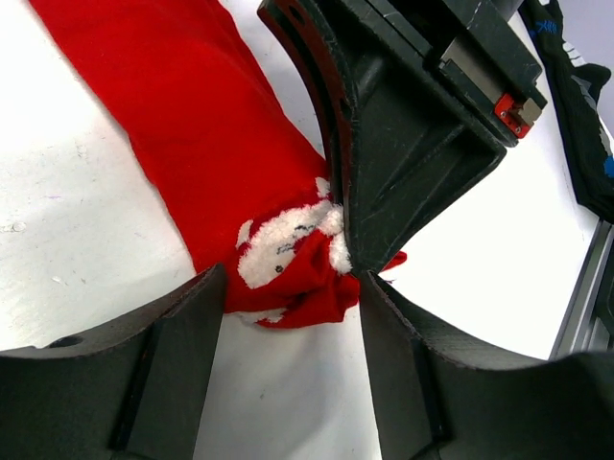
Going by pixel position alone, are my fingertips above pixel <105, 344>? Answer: Yes.
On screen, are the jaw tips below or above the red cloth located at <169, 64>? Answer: Below.
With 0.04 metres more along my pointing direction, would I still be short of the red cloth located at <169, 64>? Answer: Yes
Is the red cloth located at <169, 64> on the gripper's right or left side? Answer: Left.
